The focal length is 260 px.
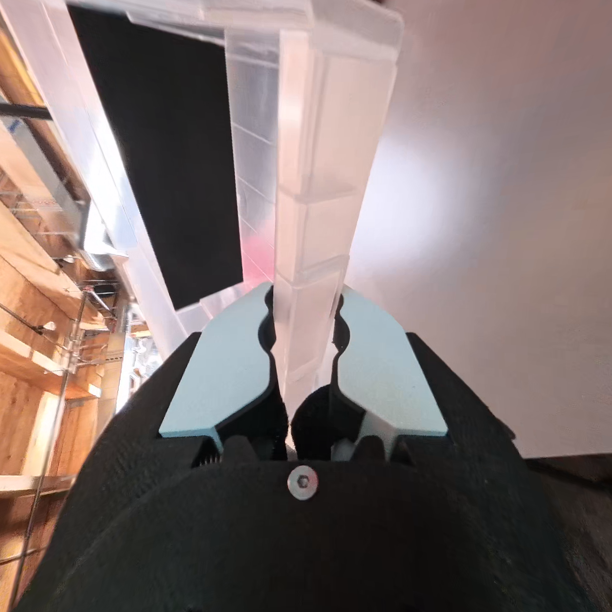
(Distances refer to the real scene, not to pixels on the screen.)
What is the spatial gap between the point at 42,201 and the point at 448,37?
424.2 cm

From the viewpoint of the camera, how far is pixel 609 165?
4.37 inches

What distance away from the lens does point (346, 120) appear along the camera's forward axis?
0.067 m

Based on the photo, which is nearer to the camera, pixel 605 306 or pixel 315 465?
pixel 315 465

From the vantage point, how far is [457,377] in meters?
0.075

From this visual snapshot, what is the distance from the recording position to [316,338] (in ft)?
0.410

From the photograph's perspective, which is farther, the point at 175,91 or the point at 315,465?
the point at 175,91

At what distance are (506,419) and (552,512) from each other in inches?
17.86

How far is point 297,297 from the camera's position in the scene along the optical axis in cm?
10.2

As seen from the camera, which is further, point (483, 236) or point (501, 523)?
point (483, 236)

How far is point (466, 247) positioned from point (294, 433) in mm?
169

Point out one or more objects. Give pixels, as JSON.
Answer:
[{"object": "clear bin", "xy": [317, 231]}]

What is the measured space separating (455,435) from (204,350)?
0.075m

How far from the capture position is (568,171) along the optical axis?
124 mm

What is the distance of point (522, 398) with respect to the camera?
153 millimetres

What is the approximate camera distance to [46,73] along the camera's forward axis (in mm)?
184

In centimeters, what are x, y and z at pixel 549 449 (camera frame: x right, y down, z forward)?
(13.4, 8.0, 14.2)

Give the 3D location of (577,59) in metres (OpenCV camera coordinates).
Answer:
(0.124, -0.112, 0.117)
